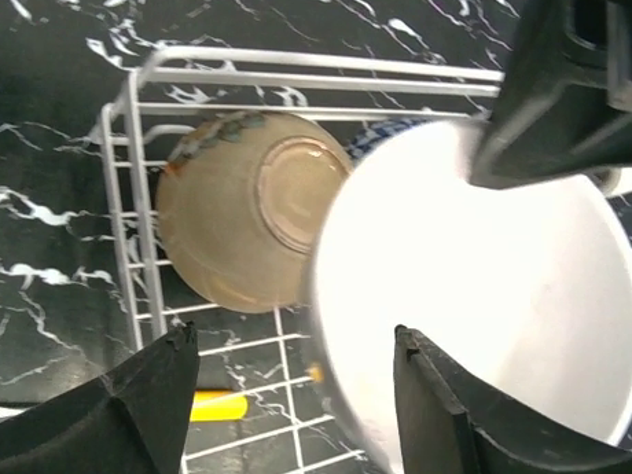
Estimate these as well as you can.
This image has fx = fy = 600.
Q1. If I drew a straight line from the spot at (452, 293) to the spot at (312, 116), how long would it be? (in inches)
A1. 10.0

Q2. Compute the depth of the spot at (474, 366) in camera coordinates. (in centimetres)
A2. 20.2

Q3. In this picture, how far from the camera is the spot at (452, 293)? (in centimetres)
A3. 20.3

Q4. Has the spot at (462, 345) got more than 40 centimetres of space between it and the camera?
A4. No

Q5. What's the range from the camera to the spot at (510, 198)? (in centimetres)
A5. 20.0

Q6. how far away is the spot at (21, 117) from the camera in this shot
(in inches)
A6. 13.1

